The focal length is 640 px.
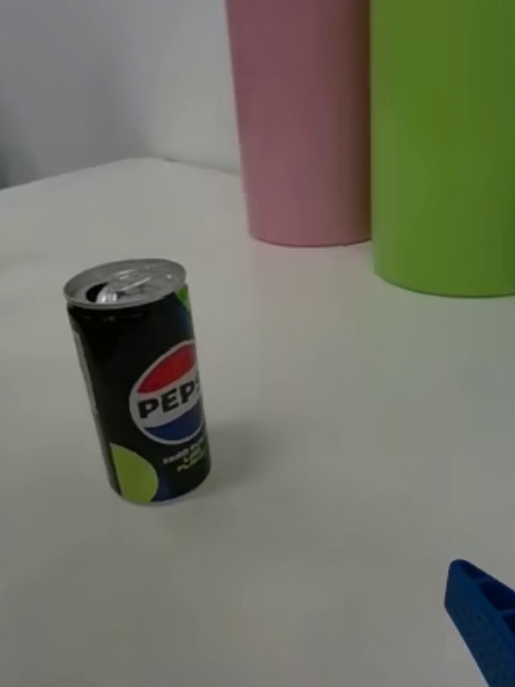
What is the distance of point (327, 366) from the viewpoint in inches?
15.96

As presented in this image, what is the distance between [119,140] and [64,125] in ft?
0.79

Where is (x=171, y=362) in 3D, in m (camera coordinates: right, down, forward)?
(-0.036, 0.008, 0.265)

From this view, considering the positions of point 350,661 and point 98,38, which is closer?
point 350,661

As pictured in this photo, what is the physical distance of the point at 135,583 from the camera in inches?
9.86

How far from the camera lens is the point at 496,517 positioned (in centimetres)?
27.6

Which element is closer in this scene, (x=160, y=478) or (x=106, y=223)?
(x=160, y=478)

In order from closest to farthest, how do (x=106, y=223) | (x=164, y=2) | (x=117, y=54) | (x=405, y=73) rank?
(x=405, y=73)
(x=106, y=223)
(x=164, y=2)
(x=117, y=54)

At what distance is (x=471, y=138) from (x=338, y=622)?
33.0 cm

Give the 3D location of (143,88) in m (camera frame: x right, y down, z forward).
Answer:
(-0.179, -0.397, 1.025)

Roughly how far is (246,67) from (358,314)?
25.2cm

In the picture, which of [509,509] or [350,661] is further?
[509,509]

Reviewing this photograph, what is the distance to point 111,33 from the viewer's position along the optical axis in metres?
1.05

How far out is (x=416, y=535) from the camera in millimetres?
268

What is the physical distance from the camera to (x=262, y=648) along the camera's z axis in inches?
8.65

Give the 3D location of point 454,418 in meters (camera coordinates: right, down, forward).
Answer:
(0.104, 0.040, 0.345)

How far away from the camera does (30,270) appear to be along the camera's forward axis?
2.041 ft

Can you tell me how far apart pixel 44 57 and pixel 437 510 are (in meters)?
1.28

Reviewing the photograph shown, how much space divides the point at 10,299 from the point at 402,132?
347 millimetres

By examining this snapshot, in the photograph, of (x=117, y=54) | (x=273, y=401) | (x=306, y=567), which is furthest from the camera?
(x=117, y=54)

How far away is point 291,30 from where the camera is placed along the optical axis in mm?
534

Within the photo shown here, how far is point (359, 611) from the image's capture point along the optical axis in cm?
23.3

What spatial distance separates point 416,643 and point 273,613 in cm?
5.2
